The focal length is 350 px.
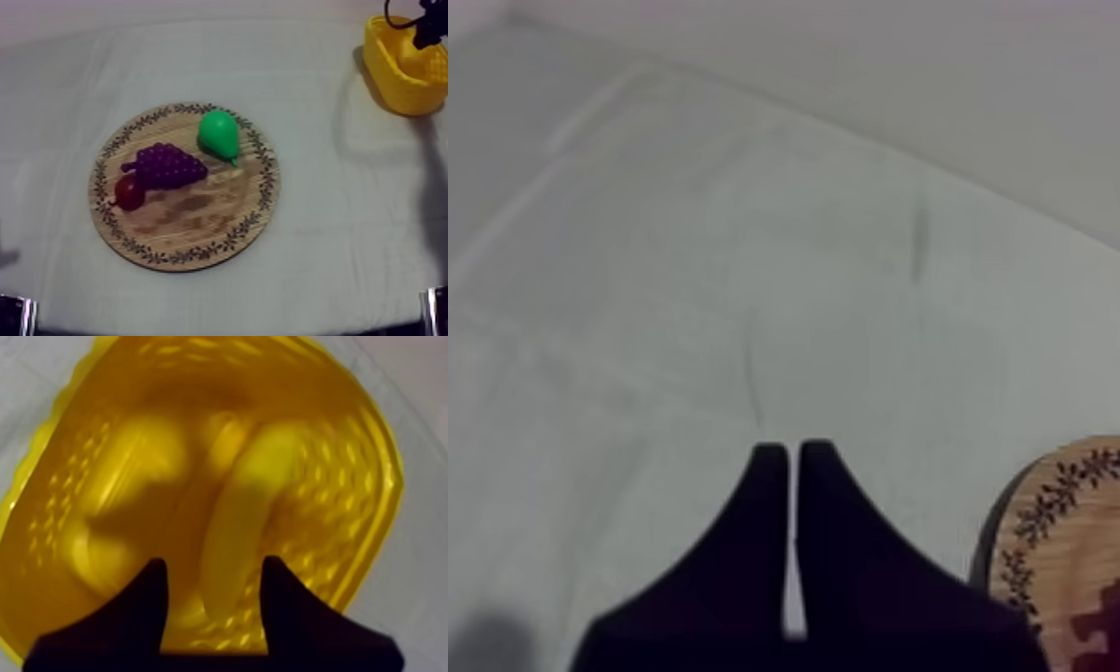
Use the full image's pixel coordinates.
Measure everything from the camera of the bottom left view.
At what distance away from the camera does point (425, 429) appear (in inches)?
11.86

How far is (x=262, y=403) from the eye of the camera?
0.721 feet

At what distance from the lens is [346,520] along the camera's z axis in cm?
20.8

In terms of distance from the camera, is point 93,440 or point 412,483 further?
point 412,483

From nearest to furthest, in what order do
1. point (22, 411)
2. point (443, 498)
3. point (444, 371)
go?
point (22, 411) < point (444, 371) < point (443, 498)

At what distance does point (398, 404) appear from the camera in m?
0.288

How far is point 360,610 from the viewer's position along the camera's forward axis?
12.07 inches

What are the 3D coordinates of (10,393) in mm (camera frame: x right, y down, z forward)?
(-154, -80, 207)

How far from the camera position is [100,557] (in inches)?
9.37

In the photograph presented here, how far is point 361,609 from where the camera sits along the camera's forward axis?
0.307 meters

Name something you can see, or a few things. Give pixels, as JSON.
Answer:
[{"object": "basket", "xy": [25, 515]}, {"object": "long yellow toy banana", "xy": [244, 515]}]

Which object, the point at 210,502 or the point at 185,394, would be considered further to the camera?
the point at 210,502

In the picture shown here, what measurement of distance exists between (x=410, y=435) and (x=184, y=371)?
0.224 m

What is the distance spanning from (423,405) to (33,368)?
1.144 ft

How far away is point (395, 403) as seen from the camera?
28.8 cm

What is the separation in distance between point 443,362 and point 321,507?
0.708 feet

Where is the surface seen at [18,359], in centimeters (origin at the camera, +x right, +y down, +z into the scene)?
(-15.0, -10.5, 20.4)

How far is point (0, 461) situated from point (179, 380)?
0.463ft
